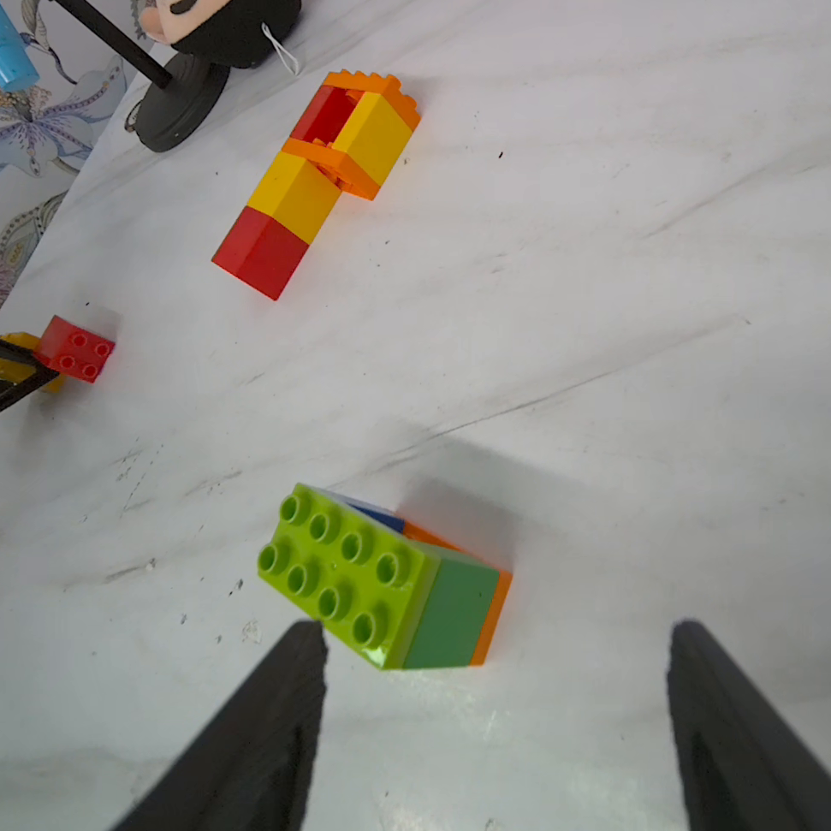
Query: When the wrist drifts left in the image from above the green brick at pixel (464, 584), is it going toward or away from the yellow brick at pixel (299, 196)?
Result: toward
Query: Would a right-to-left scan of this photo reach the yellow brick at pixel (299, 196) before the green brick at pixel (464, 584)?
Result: no
